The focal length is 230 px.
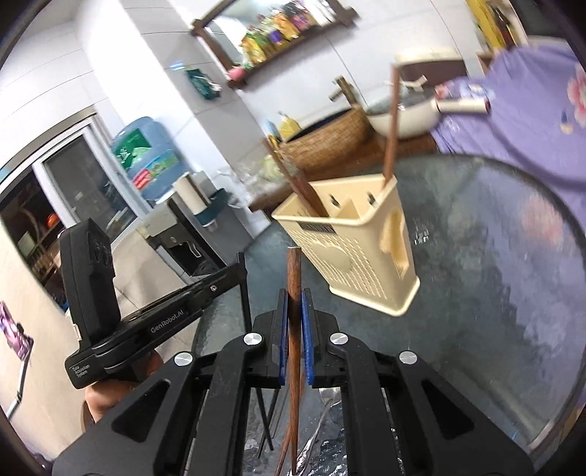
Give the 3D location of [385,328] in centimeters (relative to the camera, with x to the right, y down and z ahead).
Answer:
(11.5, 11.5, 24.6)

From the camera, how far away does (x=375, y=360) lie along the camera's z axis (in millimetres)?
64

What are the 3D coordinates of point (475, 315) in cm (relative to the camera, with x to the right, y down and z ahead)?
(20.7, 9.0, 18.0)

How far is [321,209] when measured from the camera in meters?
0.306

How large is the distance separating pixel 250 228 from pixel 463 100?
1.100 m

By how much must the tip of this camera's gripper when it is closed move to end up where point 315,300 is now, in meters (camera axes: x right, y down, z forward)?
(0.036, 0.067, 0.222)

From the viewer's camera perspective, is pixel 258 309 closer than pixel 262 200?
Yes

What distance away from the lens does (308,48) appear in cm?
81.8

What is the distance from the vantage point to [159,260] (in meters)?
1.052

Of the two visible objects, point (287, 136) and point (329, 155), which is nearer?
point (329, 155)

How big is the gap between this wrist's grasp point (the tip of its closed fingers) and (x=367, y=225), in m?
0.085

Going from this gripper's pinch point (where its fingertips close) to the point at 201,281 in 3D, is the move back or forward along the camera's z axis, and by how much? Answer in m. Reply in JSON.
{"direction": "forward", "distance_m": 0.043}

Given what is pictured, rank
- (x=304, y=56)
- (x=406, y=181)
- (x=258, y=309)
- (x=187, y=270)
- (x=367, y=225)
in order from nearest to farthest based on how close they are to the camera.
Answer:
(x=367, y=225) → (x=258, y=309) → (x=406, y=181) → (x=304, y=56) → (x=187, y=270)

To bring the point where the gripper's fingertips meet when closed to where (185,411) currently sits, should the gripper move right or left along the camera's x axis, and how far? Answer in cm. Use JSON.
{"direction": "left", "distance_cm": 3.2}

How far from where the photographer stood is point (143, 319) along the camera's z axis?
0.104 meters

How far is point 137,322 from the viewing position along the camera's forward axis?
3.98 inches

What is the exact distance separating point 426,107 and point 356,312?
24.90 inches

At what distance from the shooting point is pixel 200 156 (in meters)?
0.959

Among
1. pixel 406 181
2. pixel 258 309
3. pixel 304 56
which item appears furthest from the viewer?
pixel 304 56

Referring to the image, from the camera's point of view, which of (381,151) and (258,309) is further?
(381,151)

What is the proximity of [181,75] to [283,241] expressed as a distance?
937mm

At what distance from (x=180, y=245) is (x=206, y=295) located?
1.031 metres

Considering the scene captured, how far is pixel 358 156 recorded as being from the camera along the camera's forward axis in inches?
28.79

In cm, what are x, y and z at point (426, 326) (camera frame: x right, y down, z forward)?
(15.6, 10.5, 21.4)

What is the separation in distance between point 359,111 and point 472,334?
80.2 cm

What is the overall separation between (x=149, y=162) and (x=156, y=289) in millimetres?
639

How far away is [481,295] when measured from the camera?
0.630 ft
